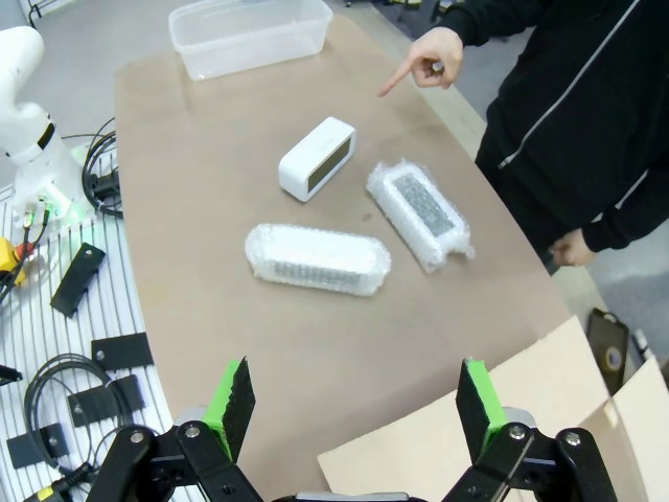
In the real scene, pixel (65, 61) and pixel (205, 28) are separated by two hundred thirty-seven centimetres, point to point.
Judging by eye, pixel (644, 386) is thirty-seven centimetres from the camera.
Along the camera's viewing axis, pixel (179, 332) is forty-seven centimetres out.
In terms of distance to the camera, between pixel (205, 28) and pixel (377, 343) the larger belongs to pixel (205, 28).
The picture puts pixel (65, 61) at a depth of two hundred five centimetres.
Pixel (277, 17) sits seventy-eight centimetres from the camera.
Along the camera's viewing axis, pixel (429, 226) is fifty-one centimetres out.
